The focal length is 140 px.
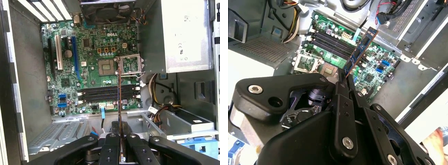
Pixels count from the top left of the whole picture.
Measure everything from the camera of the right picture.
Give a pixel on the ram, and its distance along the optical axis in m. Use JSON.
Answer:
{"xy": [362, 46], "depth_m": 0.151}

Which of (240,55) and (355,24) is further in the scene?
(355,24)

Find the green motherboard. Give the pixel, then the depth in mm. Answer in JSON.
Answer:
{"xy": [372, 72], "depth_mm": 372}

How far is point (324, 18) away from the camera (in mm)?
311

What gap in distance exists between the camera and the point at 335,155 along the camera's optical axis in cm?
6.0

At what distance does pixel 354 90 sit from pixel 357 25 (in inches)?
9.70

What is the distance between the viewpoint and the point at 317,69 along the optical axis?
37.0 centimetres

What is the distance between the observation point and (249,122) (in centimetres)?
6.3

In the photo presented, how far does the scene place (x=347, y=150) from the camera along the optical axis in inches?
2.42

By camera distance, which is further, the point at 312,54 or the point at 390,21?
the point at 312,54

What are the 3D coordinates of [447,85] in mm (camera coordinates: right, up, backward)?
(171, -5, -210)

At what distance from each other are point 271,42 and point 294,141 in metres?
0.292

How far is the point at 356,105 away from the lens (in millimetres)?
113

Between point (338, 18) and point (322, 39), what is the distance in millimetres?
62

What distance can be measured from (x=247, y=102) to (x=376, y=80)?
354 millimetres

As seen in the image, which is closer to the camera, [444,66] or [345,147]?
[345,147]

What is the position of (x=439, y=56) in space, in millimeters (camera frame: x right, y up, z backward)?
(188, 48, -249)

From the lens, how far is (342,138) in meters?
0.066

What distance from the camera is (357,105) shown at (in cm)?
11.0
